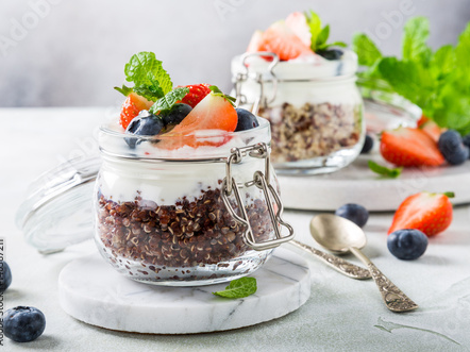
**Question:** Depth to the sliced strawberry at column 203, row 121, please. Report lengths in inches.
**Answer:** 19.9 in

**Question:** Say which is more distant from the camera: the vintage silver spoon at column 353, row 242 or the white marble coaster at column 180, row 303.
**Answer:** the vintage silver spoon

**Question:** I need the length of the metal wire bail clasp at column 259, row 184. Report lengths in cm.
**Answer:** 5.3 cm

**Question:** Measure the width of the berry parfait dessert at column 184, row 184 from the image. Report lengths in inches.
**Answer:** 3.6 in

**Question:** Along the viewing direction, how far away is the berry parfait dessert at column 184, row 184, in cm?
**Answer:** 49.6 cm

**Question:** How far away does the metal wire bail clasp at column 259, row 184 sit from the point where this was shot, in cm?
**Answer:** 51.4 cm

